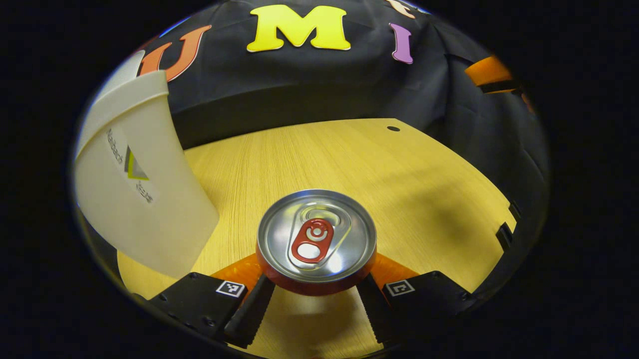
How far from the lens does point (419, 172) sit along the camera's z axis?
304 millimetres

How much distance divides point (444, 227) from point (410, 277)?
19.6 cm

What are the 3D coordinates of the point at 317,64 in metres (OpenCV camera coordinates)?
(-0.001, -0.413, 0.358)

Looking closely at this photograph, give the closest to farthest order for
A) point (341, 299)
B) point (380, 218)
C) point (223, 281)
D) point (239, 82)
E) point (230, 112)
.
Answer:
point (223, 281)
point (341, 299)
point (380, 218)
point (239, 82)
point (230, 112)

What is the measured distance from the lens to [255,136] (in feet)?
1.604

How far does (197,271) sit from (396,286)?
25.9 centimetres

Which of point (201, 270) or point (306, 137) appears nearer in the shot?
point (201, 270)

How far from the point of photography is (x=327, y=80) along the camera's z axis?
41.1 cm

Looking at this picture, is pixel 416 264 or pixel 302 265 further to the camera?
pixel 416 264

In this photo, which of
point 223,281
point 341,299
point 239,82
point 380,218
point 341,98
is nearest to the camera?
point 223,281

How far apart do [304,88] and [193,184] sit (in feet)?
1.422

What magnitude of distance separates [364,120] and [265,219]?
1.975 ft

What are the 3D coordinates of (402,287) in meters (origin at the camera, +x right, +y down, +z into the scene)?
(0.047, 0.066, 0.061)

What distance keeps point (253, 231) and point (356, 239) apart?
18.6cm

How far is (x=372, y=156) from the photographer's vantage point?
0.365 metres

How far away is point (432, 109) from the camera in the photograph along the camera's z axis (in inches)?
22.93

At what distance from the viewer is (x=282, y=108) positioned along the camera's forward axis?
45.1 centimetres

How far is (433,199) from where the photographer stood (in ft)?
0.798

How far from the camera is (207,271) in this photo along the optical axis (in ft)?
0.519

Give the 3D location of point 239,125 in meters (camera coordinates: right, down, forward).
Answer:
(-0.251, -0.209, 0.440)

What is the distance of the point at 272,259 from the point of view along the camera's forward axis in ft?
0.266

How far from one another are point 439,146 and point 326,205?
535mm

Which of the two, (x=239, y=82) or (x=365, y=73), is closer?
(x=239, y=82)
